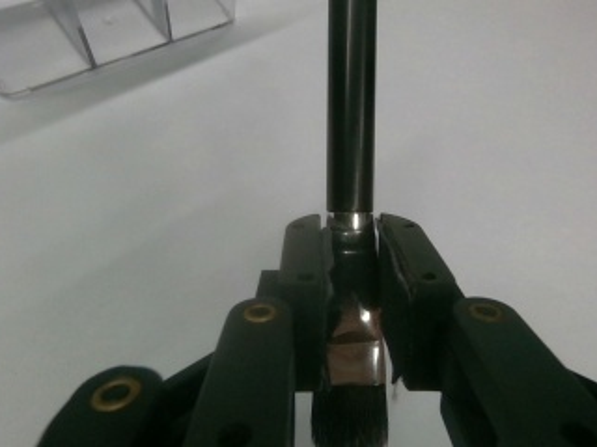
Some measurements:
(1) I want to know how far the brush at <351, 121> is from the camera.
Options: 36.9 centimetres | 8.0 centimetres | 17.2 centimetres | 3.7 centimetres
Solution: 8.0 centimetres
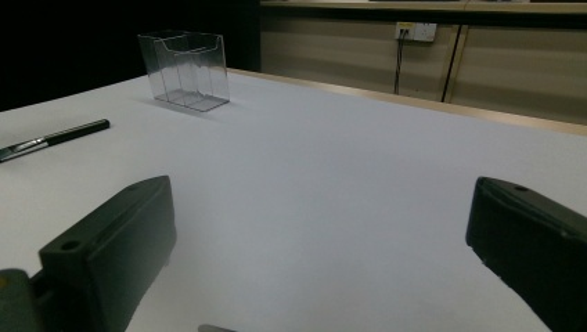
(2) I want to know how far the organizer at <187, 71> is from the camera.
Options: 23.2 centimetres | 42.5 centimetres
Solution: 42.5 centimetres
